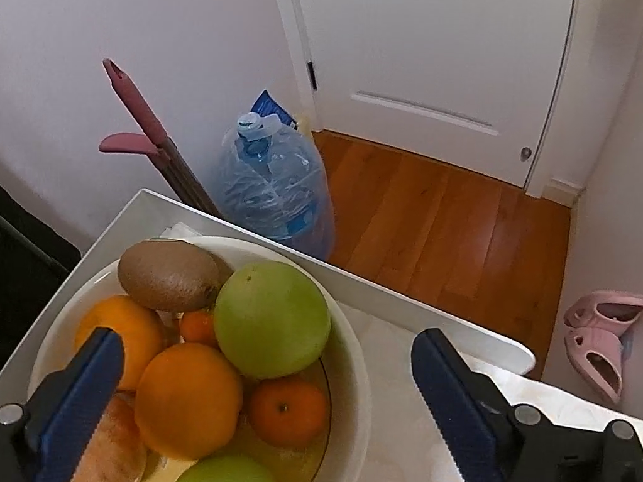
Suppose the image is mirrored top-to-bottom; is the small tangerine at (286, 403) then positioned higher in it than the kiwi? yes
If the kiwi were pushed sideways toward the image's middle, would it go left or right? right
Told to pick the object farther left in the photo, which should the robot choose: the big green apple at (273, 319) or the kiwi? the kiwi
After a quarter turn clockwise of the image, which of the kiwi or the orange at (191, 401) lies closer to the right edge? the kiwi
